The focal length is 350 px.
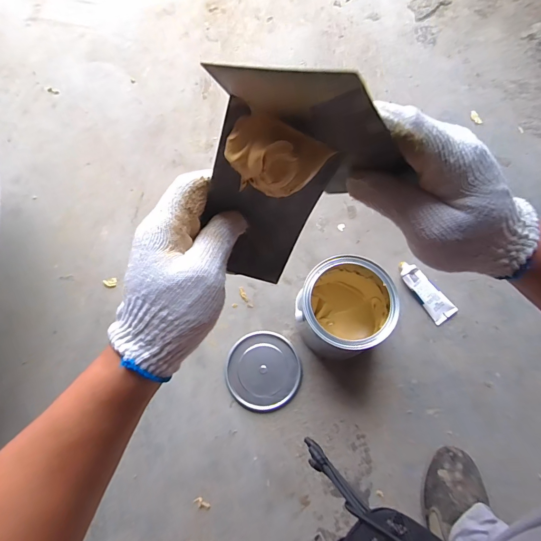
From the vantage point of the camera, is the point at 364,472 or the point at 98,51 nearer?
the point at 364,472

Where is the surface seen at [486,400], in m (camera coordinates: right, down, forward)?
(0.404, 0.243, 0.665)

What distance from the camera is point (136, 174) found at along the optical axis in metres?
0.86

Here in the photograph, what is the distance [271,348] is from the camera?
2.295 ft

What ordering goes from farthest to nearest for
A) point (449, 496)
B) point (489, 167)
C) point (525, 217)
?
point (449, 496) → point (525, 217) → point (489, 167)

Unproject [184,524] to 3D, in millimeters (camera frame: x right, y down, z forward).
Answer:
(-144, 427, 596)

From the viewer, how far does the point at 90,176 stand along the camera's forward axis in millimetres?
853

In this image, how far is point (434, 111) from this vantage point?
88.6 cm

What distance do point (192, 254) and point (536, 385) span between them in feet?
2.46

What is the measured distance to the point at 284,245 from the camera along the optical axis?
0.27 meters

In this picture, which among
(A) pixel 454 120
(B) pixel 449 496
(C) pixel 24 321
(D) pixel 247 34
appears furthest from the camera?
(D) pixel 247 34

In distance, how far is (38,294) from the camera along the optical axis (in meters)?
0.76

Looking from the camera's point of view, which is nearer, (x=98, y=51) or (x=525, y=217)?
(x=525, y=217)

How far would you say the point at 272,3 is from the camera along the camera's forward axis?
104.4 centimetres

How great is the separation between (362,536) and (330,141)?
34.5 cm

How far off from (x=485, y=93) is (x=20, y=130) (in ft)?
3.87

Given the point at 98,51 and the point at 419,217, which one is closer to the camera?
the point at 419,217

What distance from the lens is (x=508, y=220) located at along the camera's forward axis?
0.696 ft

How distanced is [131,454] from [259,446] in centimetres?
22.7

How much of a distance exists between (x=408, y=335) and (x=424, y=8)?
926mm

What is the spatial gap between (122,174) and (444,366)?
83.0 cm

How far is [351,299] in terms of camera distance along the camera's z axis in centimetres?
71.4

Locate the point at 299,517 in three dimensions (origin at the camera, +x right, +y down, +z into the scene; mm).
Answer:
(49, 422, 605)
